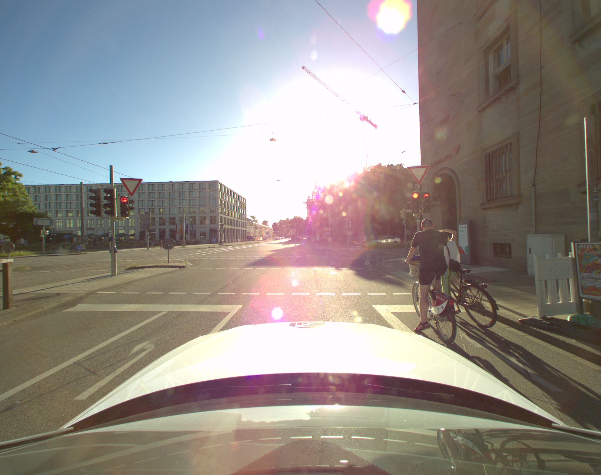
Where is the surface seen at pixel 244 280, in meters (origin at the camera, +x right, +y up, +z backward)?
(-2.22, -1.61, -8.29)

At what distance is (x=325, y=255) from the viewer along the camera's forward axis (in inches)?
748

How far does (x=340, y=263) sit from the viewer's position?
13.5m

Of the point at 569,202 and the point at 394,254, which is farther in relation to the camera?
the point at 394,254

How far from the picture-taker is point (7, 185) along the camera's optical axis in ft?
128

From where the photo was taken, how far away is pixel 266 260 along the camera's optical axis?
15.4 metres

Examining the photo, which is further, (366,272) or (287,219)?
(287,219)

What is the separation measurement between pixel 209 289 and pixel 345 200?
1649 inches

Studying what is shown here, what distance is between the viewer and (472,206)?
10.1m

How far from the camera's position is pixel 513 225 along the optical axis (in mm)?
8095

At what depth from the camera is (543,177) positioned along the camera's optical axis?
7.07 meters

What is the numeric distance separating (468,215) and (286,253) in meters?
14.5

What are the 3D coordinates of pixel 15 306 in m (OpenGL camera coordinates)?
(-6.32, -1.53, -4.91)

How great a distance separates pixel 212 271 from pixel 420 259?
9.39 meters

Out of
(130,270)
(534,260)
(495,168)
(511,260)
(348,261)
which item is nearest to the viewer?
(534,260)

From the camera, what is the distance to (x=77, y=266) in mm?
14001

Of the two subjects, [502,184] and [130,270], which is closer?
[502,184]

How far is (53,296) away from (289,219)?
71828 mm

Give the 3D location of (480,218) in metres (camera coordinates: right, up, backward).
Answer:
(7.54, 0.73, -9.66)

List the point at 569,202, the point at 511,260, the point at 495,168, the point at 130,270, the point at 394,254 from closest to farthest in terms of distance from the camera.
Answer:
the point at 569,202 < the point at 511,260 < the point at 495,168 < the point at 130,270 < the point at 394,254

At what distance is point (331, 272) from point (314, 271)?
869mm

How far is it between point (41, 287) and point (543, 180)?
16331 mm

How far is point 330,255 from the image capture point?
18.5 meters
